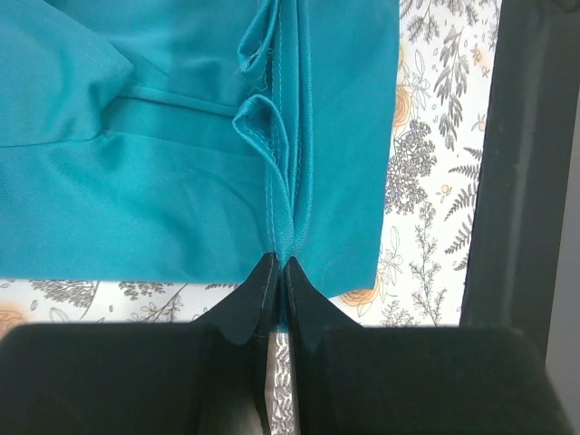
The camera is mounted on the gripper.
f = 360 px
Range to point (359, 136)?
Answer:
25.4cm
Range to point (437, 194)?
Answer:
31.0cm
Range to point (175, 22)?
Answer:
22.1cm
Range to point (44, 130)?
Answer:
18.8cm
Range to point (108, 281)?
Answer:
22.2cm
Range to point (374, 64)?
Answer:
25.4cm
Depth to point (466, 254), please.
Answer:
32.4cm
